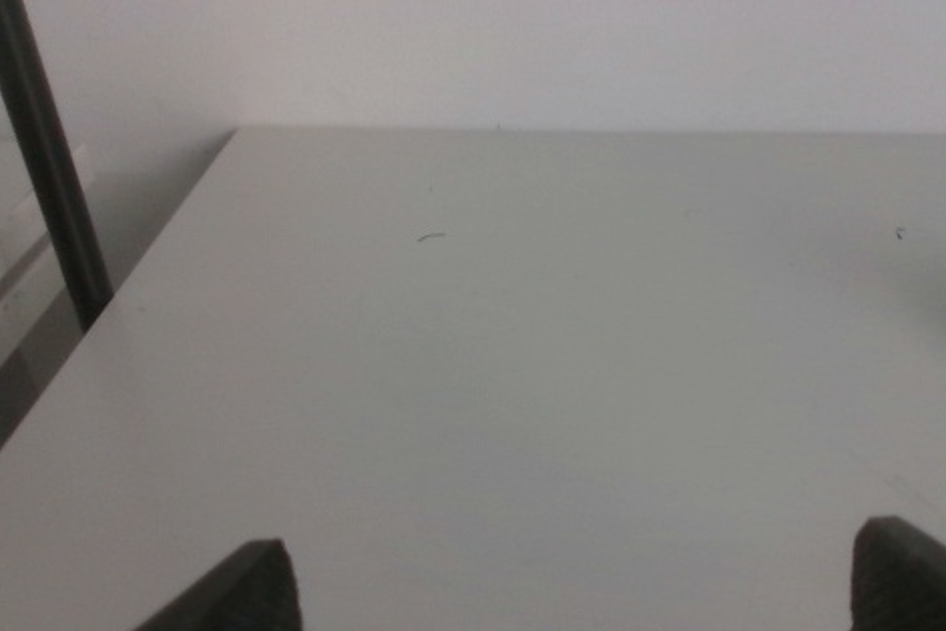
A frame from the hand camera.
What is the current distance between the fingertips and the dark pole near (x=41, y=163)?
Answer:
about 385 millimeters
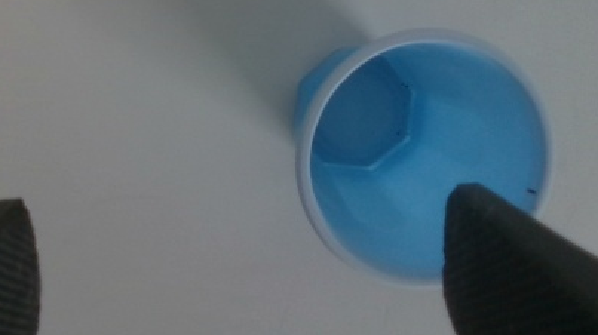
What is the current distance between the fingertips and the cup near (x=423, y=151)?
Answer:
about 137 millimeters
